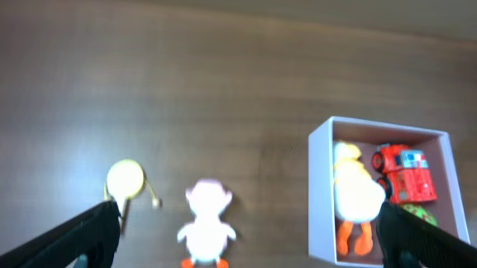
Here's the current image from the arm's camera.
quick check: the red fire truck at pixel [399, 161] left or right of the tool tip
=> Right
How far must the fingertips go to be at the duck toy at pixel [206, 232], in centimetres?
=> 29.3cm
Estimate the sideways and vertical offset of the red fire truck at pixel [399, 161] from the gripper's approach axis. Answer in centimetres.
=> 23.0cm to the right and 16.6cm down
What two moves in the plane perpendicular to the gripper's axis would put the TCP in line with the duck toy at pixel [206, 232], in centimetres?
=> 5.9cm to the left and 22.0cm down
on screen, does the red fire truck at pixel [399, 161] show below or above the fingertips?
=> Above
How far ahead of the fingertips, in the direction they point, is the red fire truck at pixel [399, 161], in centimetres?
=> 26.9cm
